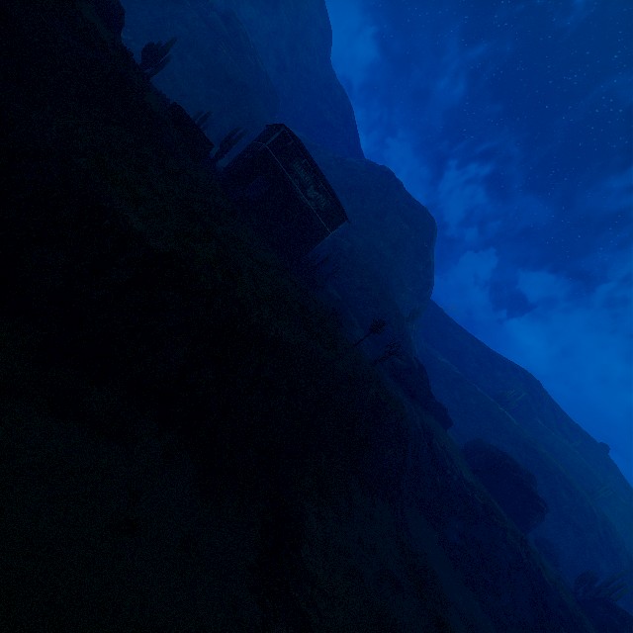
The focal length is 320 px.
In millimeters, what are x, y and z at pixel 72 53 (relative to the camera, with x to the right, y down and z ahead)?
(-10700, -11525, 13891)

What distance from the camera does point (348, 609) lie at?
11672mm

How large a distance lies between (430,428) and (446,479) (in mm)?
5065

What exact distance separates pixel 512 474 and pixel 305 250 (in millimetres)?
35906

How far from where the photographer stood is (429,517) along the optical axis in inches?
1070

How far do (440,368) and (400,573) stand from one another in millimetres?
65566

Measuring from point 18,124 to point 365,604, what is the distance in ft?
74.5

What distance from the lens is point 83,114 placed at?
14.3 m

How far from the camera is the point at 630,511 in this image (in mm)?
65375

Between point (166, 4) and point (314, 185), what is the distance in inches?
1742

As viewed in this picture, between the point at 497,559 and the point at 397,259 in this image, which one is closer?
the point at 497,559

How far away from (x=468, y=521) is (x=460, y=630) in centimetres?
1130

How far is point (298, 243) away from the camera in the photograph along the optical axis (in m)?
31.2

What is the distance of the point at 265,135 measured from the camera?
98.1 ft

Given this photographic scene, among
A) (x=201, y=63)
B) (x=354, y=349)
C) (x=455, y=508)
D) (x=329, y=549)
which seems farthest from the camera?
(x=201, y=63)

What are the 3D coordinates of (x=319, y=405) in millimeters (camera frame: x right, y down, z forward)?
(199, 5096, 18219)

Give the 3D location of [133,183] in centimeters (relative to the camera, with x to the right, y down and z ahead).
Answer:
(-837, -607, 1445)

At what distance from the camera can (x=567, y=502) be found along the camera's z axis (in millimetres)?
50844

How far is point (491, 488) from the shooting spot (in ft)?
123

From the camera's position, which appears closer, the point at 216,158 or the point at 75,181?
the point at 75,181

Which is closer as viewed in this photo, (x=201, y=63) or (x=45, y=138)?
(x=45, y=138)

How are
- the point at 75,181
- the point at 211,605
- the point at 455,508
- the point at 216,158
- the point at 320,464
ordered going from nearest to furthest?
the point at 211,605
the point at 75,181
the point at 320,464
the point at 455,508
the point at 216,158

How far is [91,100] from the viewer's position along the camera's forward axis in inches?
590
